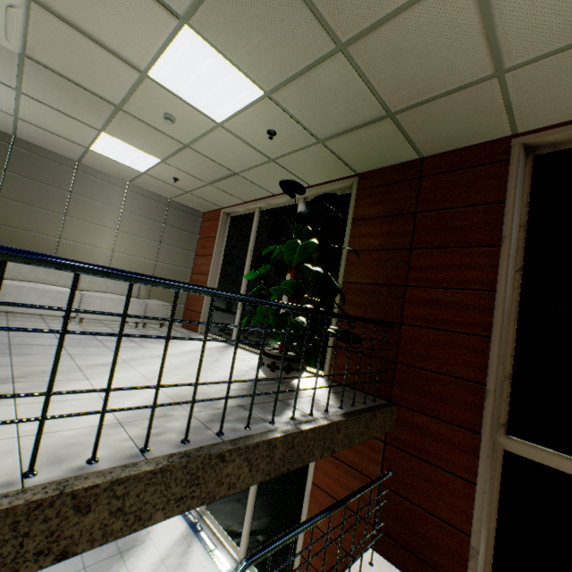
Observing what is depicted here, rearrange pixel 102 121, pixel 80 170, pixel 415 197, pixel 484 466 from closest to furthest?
pixel 484 466
pixel 415 197
pixel 102 121
pixel 80 170

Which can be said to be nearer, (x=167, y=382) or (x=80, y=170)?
(x=167, y=382)

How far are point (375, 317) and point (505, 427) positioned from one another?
177 centimetres

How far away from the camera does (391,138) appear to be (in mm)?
3619

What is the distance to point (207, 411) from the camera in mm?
2344

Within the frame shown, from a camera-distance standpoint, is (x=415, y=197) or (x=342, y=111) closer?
(x=342, y=111)

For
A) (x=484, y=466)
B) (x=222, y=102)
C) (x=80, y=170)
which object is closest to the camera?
(x=484, y=466)

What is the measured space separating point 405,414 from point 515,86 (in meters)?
3.56

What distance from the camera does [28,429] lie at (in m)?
1.64

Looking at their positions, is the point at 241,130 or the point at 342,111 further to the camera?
the point at 241,130

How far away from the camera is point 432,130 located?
336 cm

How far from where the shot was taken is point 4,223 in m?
5.36

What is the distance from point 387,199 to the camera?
4188 millimetres

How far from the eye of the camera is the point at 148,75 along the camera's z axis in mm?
3279

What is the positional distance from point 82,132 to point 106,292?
319cm

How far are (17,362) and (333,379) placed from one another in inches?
145

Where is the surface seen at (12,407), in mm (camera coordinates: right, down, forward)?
(-1784, 791, 1869)

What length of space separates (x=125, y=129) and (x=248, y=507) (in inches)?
264

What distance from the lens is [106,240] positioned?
6539 millimetres

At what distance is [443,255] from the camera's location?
352 centimetres

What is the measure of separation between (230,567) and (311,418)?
437 cm

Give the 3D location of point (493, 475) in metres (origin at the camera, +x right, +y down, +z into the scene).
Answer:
(2.14, 1.96, 2.95)

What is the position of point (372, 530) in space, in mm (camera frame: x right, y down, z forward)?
(1060, 3005, 3516)
